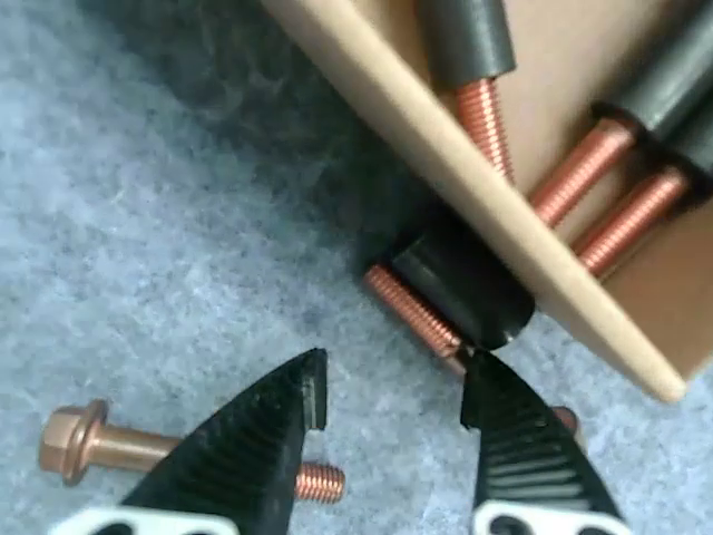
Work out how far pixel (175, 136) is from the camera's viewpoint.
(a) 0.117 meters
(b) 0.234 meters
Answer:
(a)
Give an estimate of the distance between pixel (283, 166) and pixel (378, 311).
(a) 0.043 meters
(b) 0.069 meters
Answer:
(a)
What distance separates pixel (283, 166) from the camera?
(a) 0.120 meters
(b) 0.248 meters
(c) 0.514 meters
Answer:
(a)
